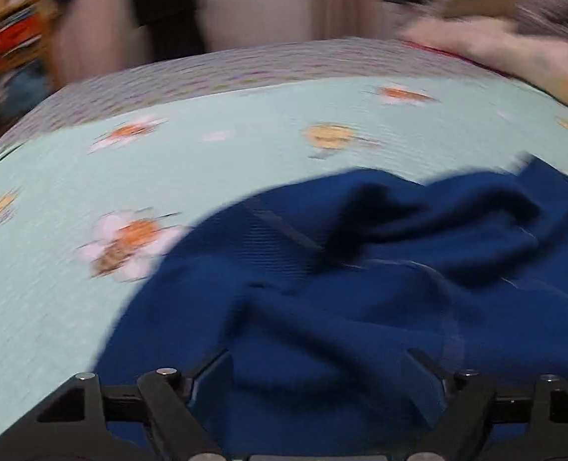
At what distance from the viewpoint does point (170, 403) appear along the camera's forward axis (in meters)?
0.08

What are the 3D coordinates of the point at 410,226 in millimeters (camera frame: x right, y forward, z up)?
(111, 316, 5)

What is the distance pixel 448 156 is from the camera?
485 millimetres

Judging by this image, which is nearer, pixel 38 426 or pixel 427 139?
pixel 38 426

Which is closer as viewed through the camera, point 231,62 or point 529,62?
point 529,62

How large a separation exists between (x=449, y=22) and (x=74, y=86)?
155.9cm

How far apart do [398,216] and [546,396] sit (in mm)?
265

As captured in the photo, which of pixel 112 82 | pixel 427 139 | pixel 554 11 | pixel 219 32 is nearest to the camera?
pixel 427 139

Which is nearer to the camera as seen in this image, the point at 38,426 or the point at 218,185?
the point at 38,426

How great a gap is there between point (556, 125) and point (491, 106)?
0.16 metres

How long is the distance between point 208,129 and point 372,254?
424 millimetres

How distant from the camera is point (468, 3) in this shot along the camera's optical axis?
118.1 centimetres

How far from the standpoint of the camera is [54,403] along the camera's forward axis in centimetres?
7.5

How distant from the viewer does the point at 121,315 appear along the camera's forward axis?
0.28 meters

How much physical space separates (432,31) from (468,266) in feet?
4.70

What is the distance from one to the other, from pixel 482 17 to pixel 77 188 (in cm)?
143.5

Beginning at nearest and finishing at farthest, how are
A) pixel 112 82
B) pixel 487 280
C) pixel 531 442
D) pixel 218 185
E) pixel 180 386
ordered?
1. pixel 531 442
2. pixel 180 386
3. pixel 487 280
4. pixel 218 185
5. pixel 112 82

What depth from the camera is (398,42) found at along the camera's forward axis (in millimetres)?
1499

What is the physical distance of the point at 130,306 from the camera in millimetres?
282

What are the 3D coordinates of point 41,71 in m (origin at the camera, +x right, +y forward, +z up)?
(-1.417, 1.678, 0.950)

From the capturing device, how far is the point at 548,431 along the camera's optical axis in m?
0.05

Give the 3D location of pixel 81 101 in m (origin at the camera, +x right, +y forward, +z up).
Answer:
(-0.656, 1.022, 0.426)

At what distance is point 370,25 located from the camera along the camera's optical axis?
2.14m
